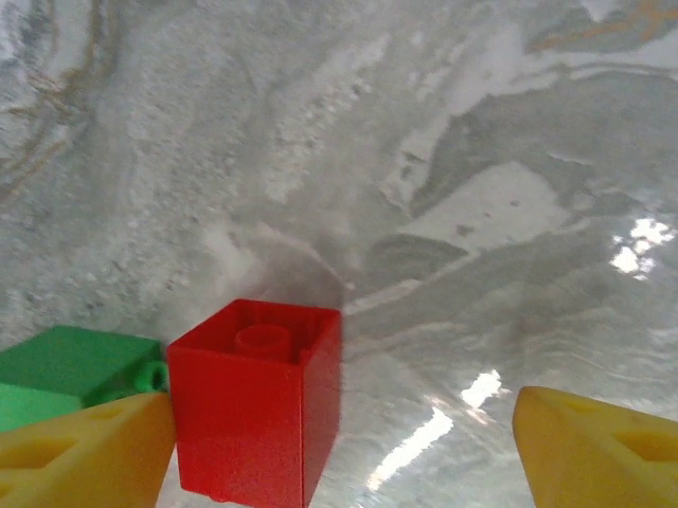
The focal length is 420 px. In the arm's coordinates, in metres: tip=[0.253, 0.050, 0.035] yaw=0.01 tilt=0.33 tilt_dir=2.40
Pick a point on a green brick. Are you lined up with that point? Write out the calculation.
Green brick: at (64, 370)
Going straight down, the gripper lands at: (364, 362)
Offset right in the picture: about -0.075 m
Offset up in the picture: about 0.003 m
Picture right, in the arm's axes = (cos(yaw), sin(yaw)) = (cos(0.01), sin(0.01)) = (1.000, 0.010)
Picture up, in the arm's axes = (-sin(yaw), cos(yaw)) = (-0.010, 1.000)
Move = offset right * picture right + offset up * picture up = -0.075 * (1.000, 0.010) + 0.003 * (-0.010, 1.000) = (-0.075, 0.002) m
New position = tip + move = (0.253, 0.050) + (-0.075, 0.002) = (0.178, 0.052) m
Distance to move = sqrt((-0.075)^2 + 0.002^2) = 0.075 m
Lined up (within 0.02 m)? 0.075 >= 0.02, so no
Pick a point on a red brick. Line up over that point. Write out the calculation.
Red brick: at (260, 407)
Going straight down, the gripper lands at: (364, 362)
Offset right in the picture: about -0.016 m
Offset up in the picture: about 0.004 m
Picture right, in the arm's axes = (cos(yaw), sin(yaw)) = (cos(0.01), sin(0.01)) = (1.000, 0.010)
Picture up, in the arm's axes = (-sin(yaw), cos(yaw)) = (-0.010, 1.000)
Move = offset right * picture right + offset up * picture up = -0.016 * (1.000, 0.010) + 0.004 * (-0.010, 1.000) = (-0.016, 0.004) m
New position = tip + move = (0.253, 0.050) + (-0.016, 0.004) = (0.237, 0.054) m
Distance to move = sqrt((-0.016)^2 + 0.004^2) = 0.016 m
Lined up before the move (within 0.02 m)? 0.016 < 0.02, so yes
